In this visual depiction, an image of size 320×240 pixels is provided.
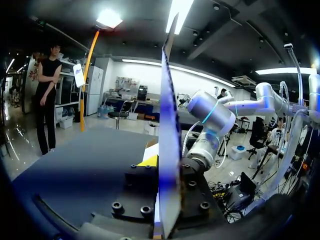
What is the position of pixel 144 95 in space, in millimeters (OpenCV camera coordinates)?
(-672, -932, 4315)

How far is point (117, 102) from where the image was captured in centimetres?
429.2

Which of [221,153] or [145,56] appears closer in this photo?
[221,153]

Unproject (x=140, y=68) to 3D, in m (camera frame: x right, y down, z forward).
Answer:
(-0.985, -2.360, 4.605)

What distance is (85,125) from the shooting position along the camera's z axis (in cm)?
243.4

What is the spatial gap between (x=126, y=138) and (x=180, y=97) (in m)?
4.461

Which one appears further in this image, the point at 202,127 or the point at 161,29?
the point at 161,29

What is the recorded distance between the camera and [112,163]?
0.357m

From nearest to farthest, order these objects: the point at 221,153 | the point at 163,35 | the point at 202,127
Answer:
1. the point at 202,127
2. the point at 221,153
3. the point at 163,35

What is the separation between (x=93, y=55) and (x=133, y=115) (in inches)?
141.53

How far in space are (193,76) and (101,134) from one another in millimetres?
5230

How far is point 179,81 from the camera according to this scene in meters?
4.847

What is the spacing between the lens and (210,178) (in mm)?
1311

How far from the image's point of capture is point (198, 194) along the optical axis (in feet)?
0.184

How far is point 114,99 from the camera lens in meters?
4.271

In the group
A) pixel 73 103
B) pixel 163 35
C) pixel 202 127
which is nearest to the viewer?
pixel 202 127

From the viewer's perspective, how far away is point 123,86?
15.259 feet

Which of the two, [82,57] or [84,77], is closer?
[84,77]

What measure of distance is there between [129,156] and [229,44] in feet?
13.189

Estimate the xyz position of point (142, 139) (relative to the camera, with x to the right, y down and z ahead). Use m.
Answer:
(-0.113, 0.139, 0.645)

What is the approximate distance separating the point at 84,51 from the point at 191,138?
17.469 ft

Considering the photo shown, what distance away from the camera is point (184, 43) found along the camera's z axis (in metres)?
3.276

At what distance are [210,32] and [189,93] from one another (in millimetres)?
3220
